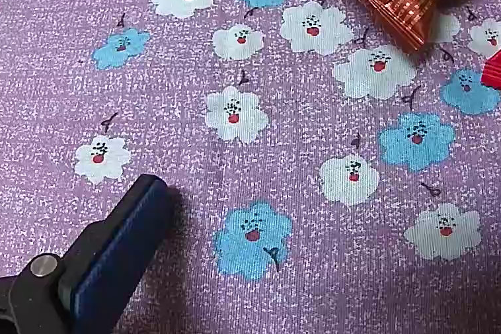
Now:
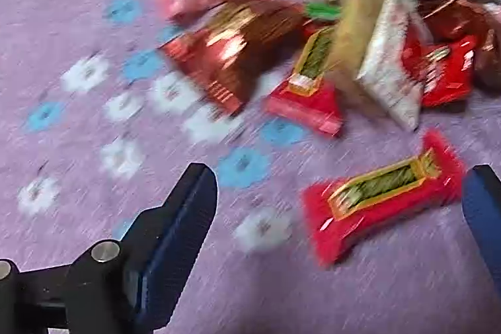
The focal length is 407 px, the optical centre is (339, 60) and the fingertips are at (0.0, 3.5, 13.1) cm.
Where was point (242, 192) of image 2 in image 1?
[416, 171]
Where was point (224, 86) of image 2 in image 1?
[407, 23]
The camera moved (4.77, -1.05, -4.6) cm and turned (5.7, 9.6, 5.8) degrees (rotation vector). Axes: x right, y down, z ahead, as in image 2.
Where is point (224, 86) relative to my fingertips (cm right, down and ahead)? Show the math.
Same point in image 1: (407, 23)
Lens distortion: small
Corrected for the turn = (407, 23) rotated by (-5.7, -9.6, -5.8) degrees = (336, 61)
Disparity in x = 336 - 224 = 112 px
Pixels from centre = 336 - 339 = -3 px
Depth = (focal length * move right - pixels from centre * move ahead) / disparity = (407 * 4.77 - (-3) * (-4.6)) / 112 = (1941.39 - 13.8) / 112 = 1927.59 / 112 = 17.2 cm
Right of the camera = (x - centre x) * depth / focal length = (224 - 339) * 17.2 / 407 = -4.9 cm
Down from the camera = (y - centre y) * depth / focal length = (86 - 60) * 17.2 / 407 = 1.1 cm
Offset = (right, down, depth) - fingertips = (-4.9, 1.1, 17.2) - (0.0, 3.5, 13.1) = (-4.9, -2.4, 4.1) cm
Between the fingers? no
